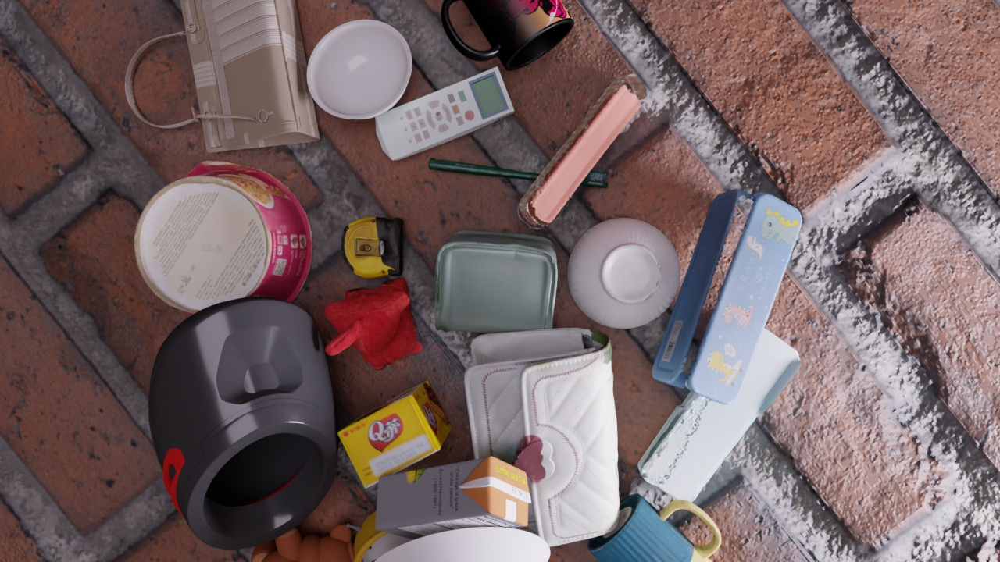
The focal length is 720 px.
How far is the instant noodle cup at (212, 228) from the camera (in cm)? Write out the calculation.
Opposite edges: (134, 237), (312, 237)
True size ≈ 18.4 cm
Size in pixels = 312 - 134 = 178 px
Depth = focal length × true size / size in pixels = 720 × 18.4 / 178 = 74.4 cm
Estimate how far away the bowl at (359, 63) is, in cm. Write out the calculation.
Opposite edges: (306, 69), (412, 69)
True size ≈ 10.9 cm
Size in pixels = 412 - 306 = 106 px
Depth = focal length × true size / size in pixels = 720 × 10.9 / 106 = 74.0 cm
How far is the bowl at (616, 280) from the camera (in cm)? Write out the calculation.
Opposite edges: (567, 273), (680, 273)
True size ≈ 11.5 cm
Size in pixels = 680 - 567 = 113 px
Depth = focal length × true size / size in pixels = 720 × 11.5 / 113 = 73.3 cm
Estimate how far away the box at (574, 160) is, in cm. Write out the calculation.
Opposite edges: (639, 78), (526, 223)
True size ≈ 18.9 cm
Size in pixels = √((639 - 526)² + (223 - 78)²) = 184 px
Depth = focal length × true size / size in pixels = 720 × 18.9 / 184 = 74.0 cm
